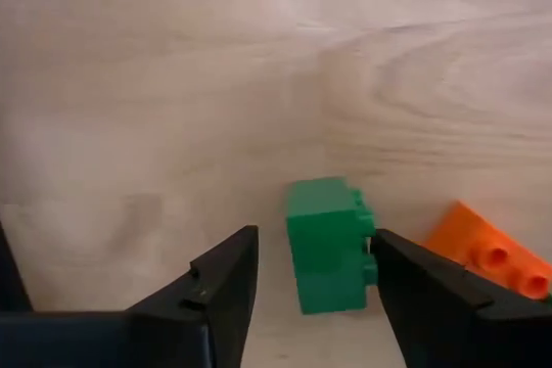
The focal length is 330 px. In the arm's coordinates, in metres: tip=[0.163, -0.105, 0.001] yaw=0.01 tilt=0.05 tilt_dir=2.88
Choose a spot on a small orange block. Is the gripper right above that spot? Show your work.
Small orange block: pixel (465, 240)
Spot straight below the gripper: (313, 245)
Offset right in the image ~ 0.051 m
Offset up in the image ~ -0.001 m
Image right, in the arm's axes = (cos(yaw), sin(yaw)) = (cos(0.01), sin(0.01)) = (1.000, 0.010)
Image up, in the arm's axes = (-sin(yaw), cos(yaw)) = (-0.010, 1.000)
Move = offset right * image right + offset up * image up = 0.051 * (1.000, 0.010) + (-0.001) * (-0.010, 1.000) = (0.051, 0.000) m
New position = tip + move = (0.163, -0.105) + (0.051, 0.000) = (0.214, -0.105) m
Distance to move = sqrt(0.051**2 + 0.000**2) = 0.051 m
Lined up (within 0.02 m)? 0.051 >= 0.02, so no
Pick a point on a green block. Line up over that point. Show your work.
Green block: pixel (331, 226)
Spot straight below the gripper: (313, 245)
Offset right in the image ~ 0.004 m
Offset up in the image ~ 0.014 m
Image right, in the arm's axes = (cos(yaw), sin(yaw)) = (cos(0.01), sin(0.01)) = (1.000, 0.010)
Image up, in the arm's axes = (-sin(yaw), cos(yaw)) = (-0.010, 1.000)
Move = offset right * image right + offset up * image up = 0.004 * (1.000, 0.010) + 0.014 * (-0.010, 1.000) = (0.004, 0.014) m
New position = tip + move = (0.163, -0.105) + (0.004, 0.014) = (0.167, -0.091) m
Distance to move = sqrt(0.004**2 + 0.014**2) = 0.015 m
Lined up before moving (within 0.02 m)? 0.015 < 0.02, so yes
